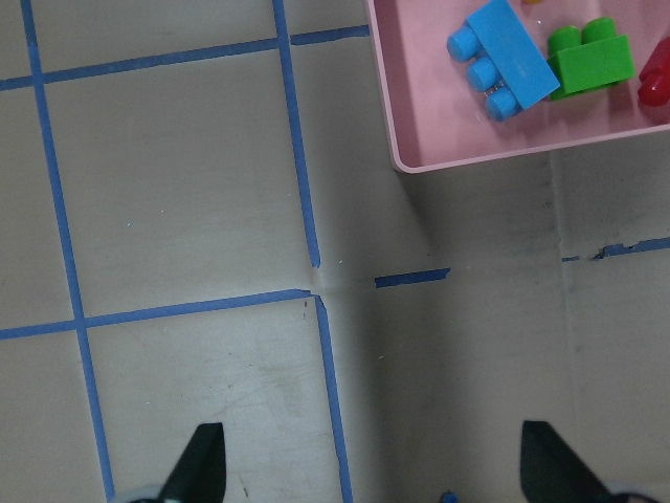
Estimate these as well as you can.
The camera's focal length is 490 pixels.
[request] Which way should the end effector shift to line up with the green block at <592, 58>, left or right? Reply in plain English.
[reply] The green block at <592, 58> lies to the gripper's right.
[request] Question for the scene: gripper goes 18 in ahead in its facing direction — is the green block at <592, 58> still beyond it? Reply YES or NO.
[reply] NO
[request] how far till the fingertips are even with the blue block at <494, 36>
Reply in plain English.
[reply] Along the tool axis, the blue block at <494, 36> sits beyond the tool tip by 0.291 m.
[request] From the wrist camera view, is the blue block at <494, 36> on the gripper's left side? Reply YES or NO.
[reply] NO
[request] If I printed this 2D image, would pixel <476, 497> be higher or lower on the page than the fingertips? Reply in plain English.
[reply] In the 2D image, pixel <476, 497> appears lower than the fingertips.
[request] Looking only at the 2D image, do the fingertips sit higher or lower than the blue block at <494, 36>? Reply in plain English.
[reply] The fingertips are lower in the 2D image.
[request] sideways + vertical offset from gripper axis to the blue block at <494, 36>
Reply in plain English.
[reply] To line the gripper up with the blue block at <494, 36> in its own frame, it should move 0.122 m right and 0.216 m up.
